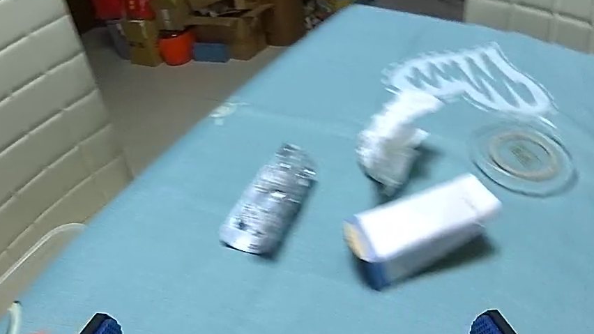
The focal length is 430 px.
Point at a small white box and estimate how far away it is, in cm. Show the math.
Position in the image: (395, 238)
Endpoints: (411, 196), (440, 258)
Size in pixels = sqrt((440 - 411)^2 + (258 - 196)^2) = 68 px
Real size ≈ 3.8 cm
Distance = focal length * real size / size in pixels = 430 * 3.8 / 68 = 24.0 cm
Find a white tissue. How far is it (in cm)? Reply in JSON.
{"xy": [387, 143], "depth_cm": 24.7}
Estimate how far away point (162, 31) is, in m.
2.20
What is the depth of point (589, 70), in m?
0.39
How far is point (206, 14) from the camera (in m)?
2.11
